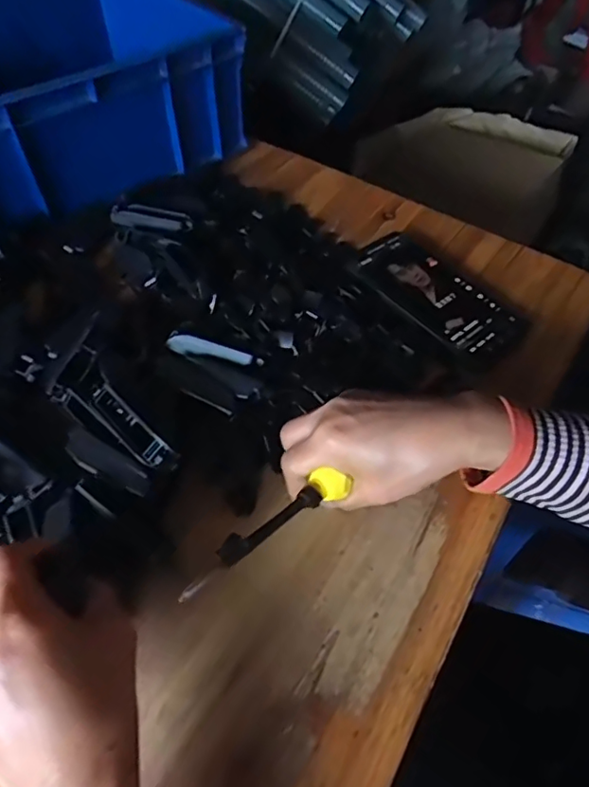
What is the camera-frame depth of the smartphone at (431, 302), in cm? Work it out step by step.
Edges: (374, 241), (508, 354)
Real size across the line of sight ≈ 15.7 cm
Size in pixels = √((508 − 374)² + (354 − 241)²) = 175 px
Focal length ≈ 550 px
Depth = focal length × real size / size in pixels = 550 × 15.7 / 175 = 49.3 cm
